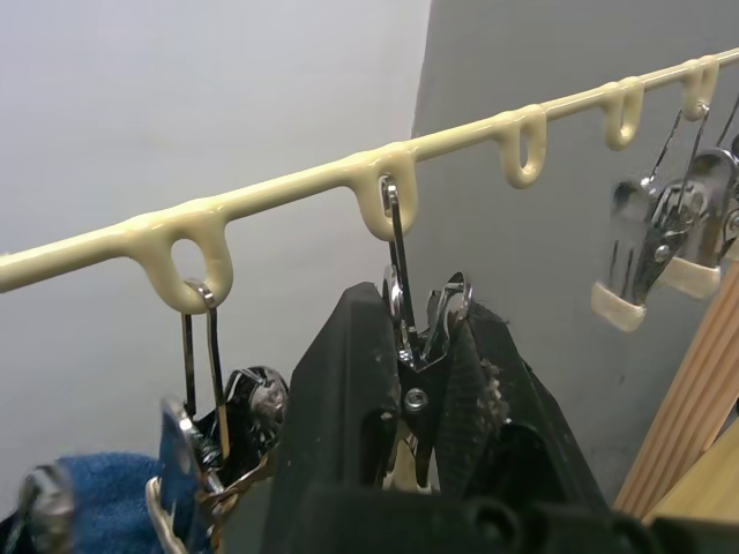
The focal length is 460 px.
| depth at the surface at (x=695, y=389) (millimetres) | 403 |
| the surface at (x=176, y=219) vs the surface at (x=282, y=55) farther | surface at (x=282, y=55) |
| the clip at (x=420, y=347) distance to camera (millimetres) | 91 |
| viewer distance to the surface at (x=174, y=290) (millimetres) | 99 |
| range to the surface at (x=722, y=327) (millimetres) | 370 |
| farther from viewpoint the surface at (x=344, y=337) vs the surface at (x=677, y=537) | surface at (x=344, y=337) |
